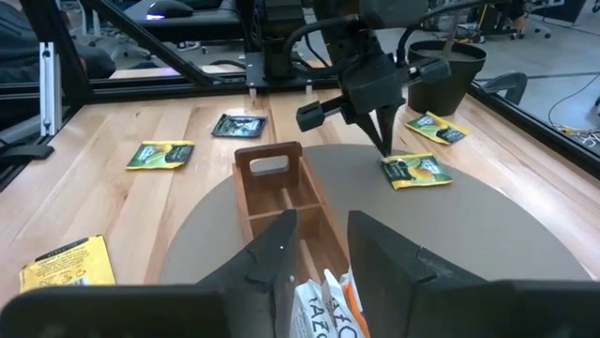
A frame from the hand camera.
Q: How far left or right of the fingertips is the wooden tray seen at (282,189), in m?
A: My estimate is 0.028 m left.
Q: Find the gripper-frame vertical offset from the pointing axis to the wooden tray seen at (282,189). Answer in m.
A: It's 0.087 m down in the gripper's frame.
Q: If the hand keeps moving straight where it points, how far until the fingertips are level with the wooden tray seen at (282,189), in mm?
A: 224 mm ahead.
